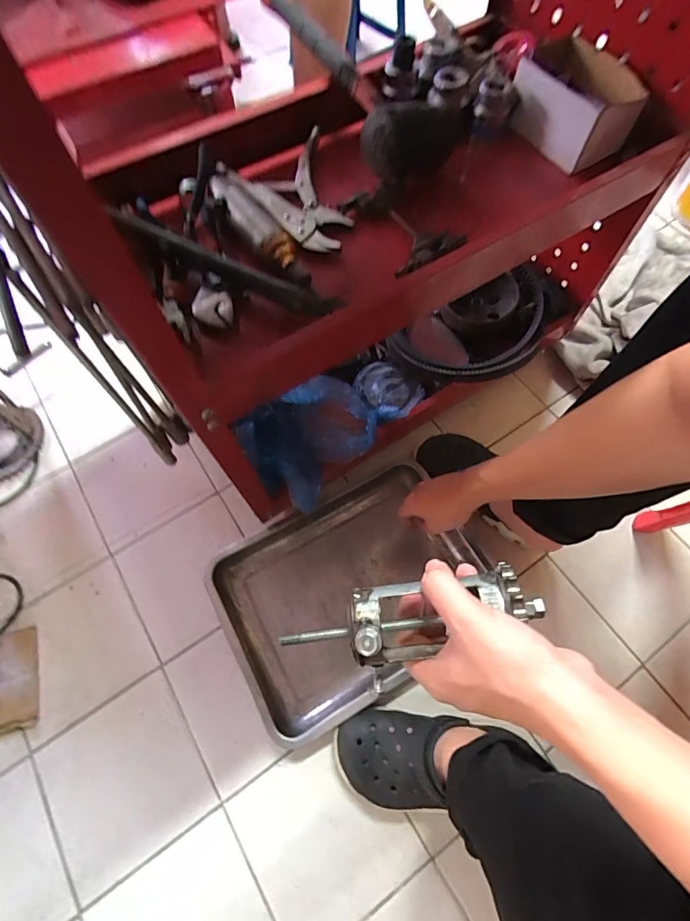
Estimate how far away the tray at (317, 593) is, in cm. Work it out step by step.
Opposite edges: (250, 690), (479, 551)
Actual size ≈ 41.8 cm
Size in the image = √((479 - 250)² + (690 - 551)²) = 268 px
Focal length ≈ 430 px
Distance = focal length × actual size / size in the image = 430 × 41.8 / 268 = 67.1 cm
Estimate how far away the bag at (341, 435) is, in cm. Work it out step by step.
Opposite edges: (269, 495), (396, 368)
Actual size ≈ 27.5 cm
Size in the image = √((396 - 269)² + (495 - 368)²) = 180 px
Distance = focal length × actual size / size in the image = 430 × 27.5 / 180 = 65.7 cm
